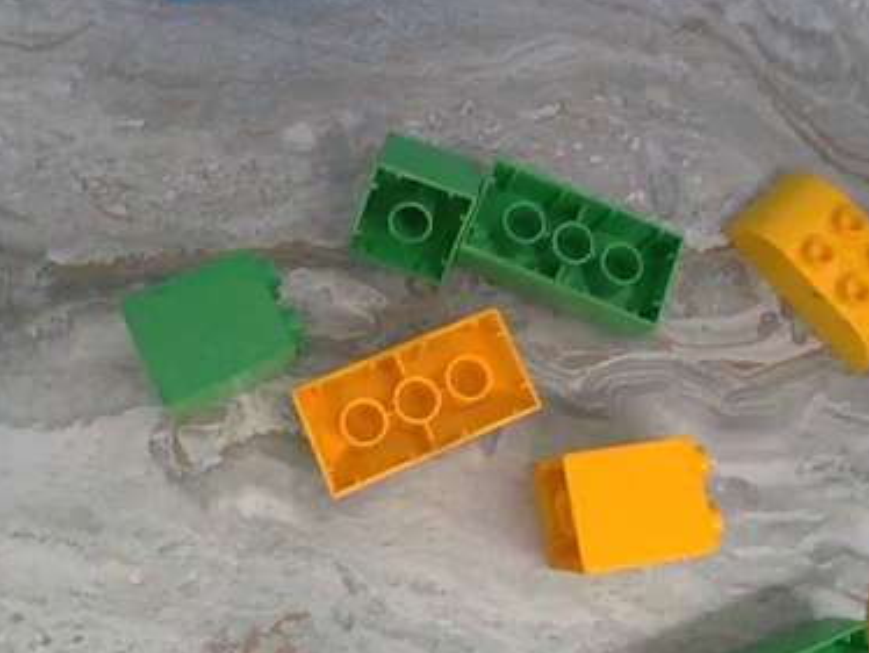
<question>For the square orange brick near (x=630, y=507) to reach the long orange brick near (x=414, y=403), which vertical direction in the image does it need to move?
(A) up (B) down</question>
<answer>A</answer>
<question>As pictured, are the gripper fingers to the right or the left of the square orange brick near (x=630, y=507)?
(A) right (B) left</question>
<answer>B</answer>
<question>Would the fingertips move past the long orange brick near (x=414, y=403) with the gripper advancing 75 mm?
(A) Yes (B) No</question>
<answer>B</answer>
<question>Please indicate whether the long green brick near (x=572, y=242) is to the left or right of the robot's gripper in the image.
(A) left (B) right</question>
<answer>B</answer>
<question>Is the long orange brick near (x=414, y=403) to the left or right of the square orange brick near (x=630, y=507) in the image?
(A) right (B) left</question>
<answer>B</answer>
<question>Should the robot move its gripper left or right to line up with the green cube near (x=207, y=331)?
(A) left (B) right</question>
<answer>A</answer>
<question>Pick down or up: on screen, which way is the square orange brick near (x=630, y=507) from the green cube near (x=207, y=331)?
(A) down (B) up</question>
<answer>A</answer>
